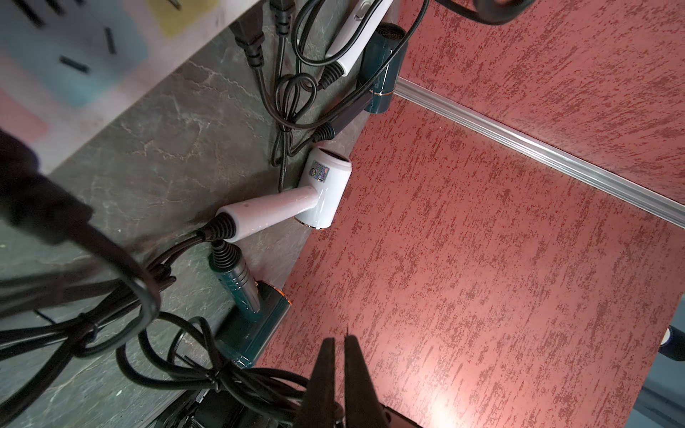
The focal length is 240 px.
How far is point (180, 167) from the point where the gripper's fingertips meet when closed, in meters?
0.158

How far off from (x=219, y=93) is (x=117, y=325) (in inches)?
7.12

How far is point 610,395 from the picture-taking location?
623 millimetres

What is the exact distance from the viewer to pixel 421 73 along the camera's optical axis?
2.131 ft

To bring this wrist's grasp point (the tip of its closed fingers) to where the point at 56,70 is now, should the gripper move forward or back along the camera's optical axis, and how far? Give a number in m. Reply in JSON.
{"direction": "back", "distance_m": 0.021}

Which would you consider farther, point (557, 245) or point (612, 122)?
point (557, 245)

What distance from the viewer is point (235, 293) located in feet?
0.969

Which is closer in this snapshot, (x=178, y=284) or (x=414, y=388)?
(x=178, y=284)

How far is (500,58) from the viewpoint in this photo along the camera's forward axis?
1.618ft

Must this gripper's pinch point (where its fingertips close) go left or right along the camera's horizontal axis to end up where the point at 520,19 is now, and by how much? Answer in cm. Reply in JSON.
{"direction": "right", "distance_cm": 30.7}

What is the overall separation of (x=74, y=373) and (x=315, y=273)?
0.573m

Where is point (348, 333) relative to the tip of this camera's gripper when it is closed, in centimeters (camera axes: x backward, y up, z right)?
(-60.6, -27.9, 2.3)

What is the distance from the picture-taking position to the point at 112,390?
210mm

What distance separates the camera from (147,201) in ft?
0.517

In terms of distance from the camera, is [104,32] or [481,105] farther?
[481,105]

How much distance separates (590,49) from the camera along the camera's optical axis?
397 mm

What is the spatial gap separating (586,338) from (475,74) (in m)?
0.709

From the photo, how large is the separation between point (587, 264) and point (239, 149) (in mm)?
897

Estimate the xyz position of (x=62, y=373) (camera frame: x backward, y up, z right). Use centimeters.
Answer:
(-15.9, -10.0, -18.3)

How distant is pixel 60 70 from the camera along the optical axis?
0.245ft

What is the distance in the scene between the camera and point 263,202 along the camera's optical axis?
263 mm

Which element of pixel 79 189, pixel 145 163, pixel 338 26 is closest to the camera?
pixel 79 189

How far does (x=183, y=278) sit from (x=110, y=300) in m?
0.095

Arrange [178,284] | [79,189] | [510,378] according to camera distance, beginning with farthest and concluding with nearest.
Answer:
1. [510,378]
2. [178,284]
3. [79,189]

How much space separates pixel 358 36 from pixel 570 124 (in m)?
0.589

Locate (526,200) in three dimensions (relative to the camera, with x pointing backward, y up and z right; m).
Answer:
(-0.681, 0.033, 0.527)

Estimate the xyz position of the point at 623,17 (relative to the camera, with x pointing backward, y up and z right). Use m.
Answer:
(-0.341, 0.259, 0.402)
